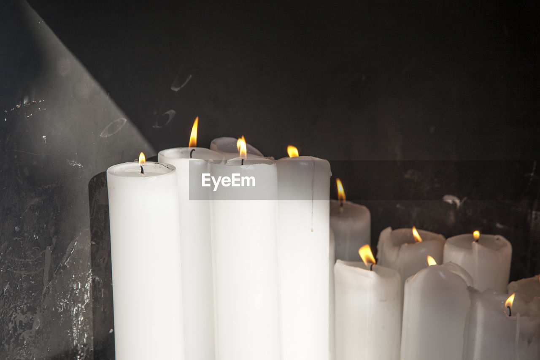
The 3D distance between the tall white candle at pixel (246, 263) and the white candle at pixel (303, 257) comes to 9 cm.
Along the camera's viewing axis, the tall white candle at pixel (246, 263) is 80 cm out.
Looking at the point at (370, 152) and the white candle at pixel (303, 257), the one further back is the point at (370, 152).
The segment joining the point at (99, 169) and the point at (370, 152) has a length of 37 cm.
